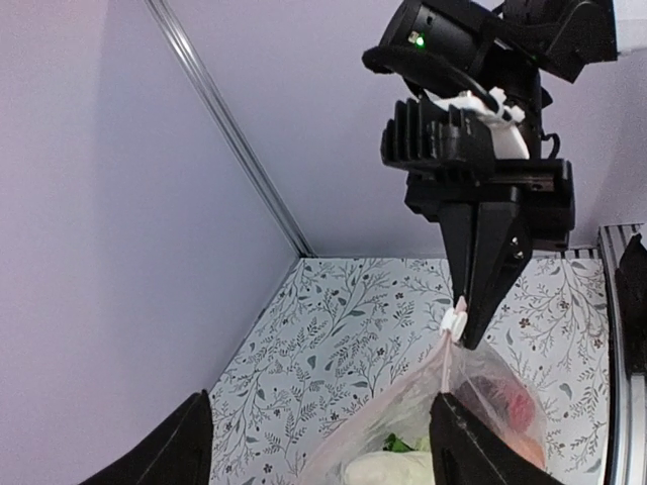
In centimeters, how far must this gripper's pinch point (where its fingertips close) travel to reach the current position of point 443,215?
12.9

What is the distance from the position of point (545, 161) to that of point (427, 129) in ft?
0.28

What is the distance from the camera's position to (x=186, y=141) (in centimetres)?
67.9

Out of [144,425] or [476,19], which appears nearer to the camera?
[476,19]

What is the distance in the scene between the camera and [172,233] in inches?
25.40

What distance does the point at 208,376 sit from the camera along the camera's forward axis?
68.2cm

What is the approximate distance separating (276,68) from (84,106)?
37.5 cm

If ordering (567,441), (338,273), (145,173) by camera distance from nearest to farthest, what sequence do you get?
(567,441)
(145,173)
(338,273)

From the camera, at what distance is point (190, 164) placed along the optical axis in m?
0.69

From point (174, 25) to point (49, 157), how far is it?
15.70 inches

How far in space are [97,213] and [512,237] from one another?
61.3 cm

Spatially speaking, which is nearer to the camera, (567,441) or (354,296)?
(567,441)

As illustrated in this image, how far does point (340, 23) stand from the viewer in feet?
1.66

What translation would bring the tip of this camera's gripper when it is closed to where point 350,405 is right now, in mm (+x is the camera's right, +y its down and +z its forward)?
(48, 219, 418)

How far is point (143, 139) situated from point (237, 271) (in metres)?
0.36

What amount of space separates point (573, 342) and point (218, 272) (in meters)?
0.69

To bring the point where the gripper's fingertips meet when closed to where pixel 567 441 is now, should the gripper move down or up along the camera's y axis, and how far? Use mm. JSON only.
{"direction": "down", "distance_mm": 208}

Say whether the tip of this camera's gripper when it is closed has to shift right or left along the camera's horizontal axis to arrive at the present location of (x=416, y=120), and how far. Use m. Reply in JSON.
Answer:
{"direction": "right", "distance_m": 0.035}

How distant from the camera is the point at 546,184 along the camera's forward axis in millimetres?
153

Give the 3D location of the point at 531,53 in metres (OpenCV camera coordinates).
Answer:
(0.136, -0.119, 0.171)

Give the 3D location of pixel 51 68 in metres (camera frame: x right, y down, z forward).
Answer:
(-0.479, -0.302, 0.431)

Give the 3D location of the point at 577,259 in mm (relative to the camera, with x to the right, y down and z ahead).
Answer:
(468, 38, 506)

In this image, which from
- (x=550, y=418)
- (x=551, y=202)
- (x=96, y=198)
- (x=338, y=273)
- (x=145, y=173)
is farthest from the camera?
(x=338, y=273)

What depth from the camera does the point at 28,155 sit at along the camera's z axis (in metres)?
0.42

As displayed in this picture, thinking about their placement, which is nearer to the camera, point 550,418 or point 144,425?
point 550,418

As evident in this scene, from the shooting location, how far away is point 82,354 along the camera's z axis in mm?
475

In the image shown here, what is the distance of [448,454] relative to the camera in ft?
0.26
